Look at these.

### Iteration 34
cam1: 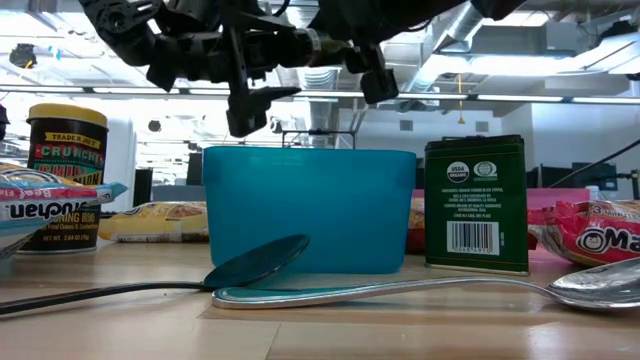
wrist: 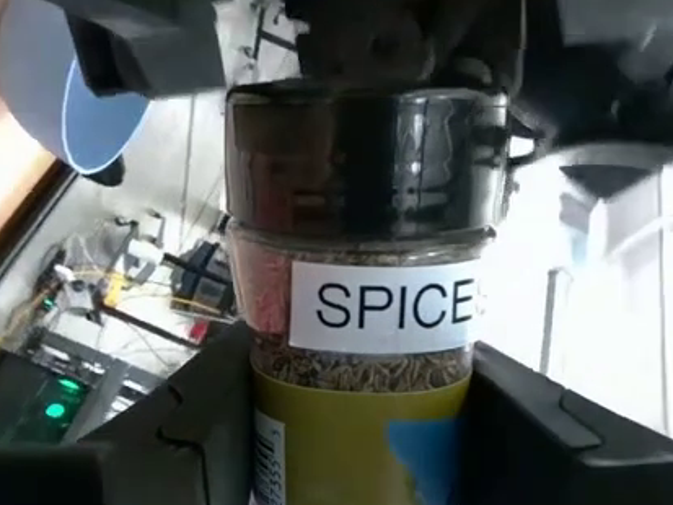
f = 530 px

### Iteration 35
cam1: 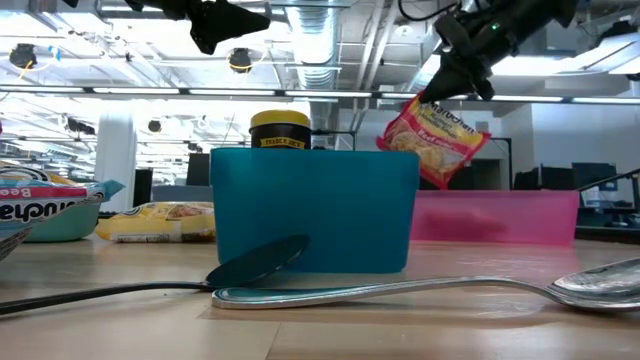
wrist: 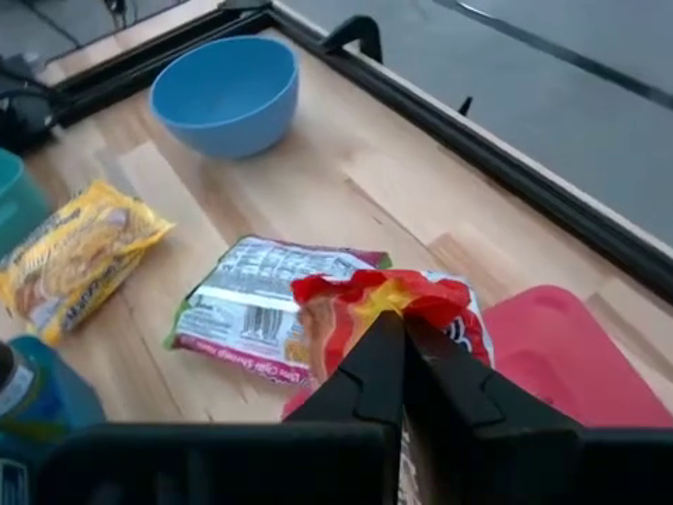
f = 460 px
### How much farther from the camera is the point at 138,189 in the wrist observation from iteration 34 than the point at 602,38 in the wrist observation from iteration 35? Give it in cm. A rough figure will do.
162cm

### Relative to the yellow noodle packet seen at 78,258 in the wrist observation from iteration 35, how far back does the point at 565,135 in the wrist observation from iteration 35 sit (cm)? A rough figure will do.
126cm

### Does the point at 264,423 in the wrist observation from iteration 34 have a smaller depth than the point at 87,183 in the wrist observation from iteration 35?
Yes

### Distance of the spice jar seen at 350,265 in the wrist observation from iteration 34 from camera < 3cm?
No

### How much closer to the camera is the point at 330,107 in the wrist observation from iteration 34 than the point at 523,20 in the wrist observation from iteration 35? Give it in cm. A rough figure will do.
207cm

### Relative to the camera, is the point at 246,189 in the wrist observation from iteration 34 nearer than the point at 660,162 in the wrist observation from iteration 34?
Yes

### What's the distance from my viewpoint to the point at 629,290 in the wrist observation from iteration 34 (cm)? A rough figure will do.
401cm

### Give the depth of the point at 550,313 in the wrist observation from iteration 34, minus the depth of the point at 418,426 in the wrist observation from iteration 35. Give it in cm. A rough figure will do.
432cm

